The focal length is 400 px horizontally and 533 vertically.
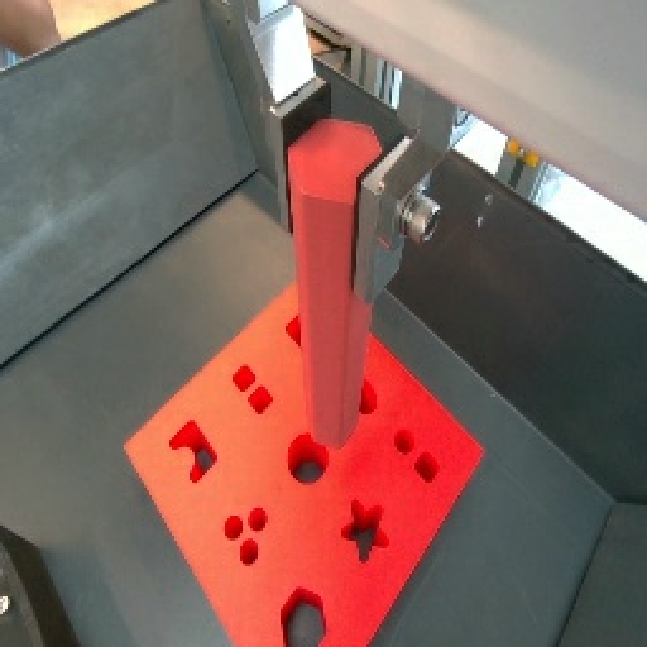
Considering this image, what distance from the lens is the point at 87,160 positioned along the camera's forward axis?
1.558 ft

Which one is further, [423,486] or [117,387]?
[117,387]

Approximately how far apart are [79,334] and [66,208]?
0.376ft

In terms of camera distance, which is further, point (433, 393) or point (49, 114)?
point (49, 114)

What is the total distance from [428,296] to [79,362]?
15.52 inches

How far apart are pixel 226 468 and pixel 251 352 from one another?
0.297 ft

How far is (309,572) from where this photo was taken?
301mm

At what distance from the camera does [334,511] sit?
32.2 cm

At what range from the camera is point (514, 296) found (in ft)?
1.164

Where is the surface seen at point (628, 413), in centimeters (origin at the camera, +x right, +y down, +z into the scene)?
(26.0, 5.6, 32.6)

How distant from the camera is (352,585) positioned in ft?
0.977

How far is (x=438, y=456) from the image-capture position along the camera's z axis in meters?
0.344

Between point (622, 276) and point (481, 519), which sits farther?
point (481, 519)

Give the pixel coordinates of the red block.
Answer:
(317,468)

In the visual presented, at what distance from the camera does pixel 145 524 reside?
362 mm

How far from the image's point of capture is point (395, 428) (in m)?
0.355

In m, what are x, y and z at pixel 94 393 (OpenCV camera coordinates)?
(-0.239, 0.056, 0.422)

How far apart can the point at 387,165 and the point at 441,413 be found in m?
0.279
